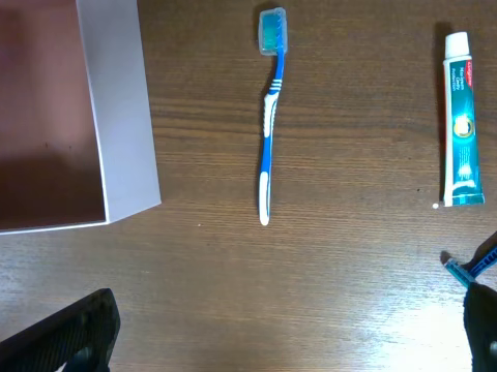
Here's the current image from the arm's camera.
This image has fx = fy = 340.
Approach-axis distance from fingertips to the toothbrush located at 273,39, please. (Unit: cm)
Around 24.3 cm to go.
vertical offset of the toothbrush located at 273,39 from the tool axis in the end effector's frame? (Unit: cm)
Shift 6.5 cm up.
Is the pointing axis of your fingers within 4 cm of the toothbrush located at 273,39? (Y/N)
N
